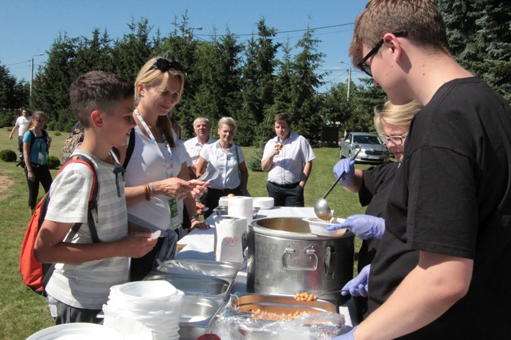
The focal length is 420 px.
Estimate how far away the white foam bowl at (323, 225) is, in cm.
158.2
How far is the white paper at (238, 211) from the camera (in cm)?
253.5
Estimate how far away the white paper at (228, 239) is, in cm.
200.9
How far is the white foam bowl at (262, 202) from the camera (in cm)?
397.7
